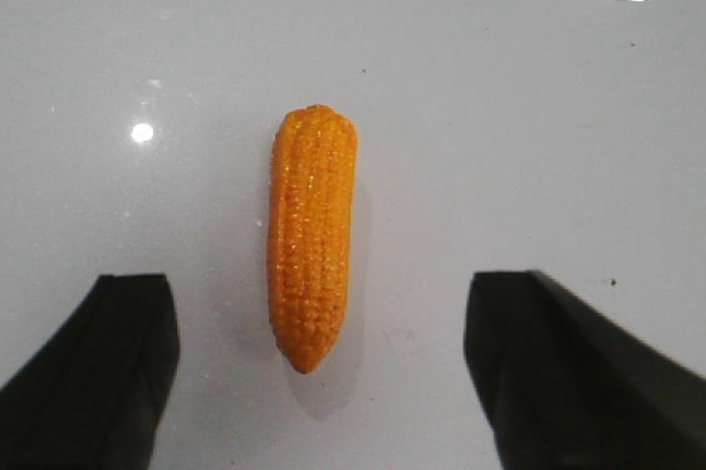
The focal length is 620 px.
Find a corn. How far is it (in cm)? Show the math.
Location: (314, 150)
Endpoints: (301, 372), (316, 106)
Size in the image = sqrt((316 - 301)**2 + (372 - 106)**2) = 266 px
Physical size ~ 13.4 cm
Distance from the camera = focal length * physical size / size in the image = 620 * 13.4 / 266 = 31.2 cm
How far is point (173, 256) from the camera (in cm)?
32.9
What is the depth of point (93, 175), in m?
0.35
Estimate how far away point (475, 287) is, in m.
0.11
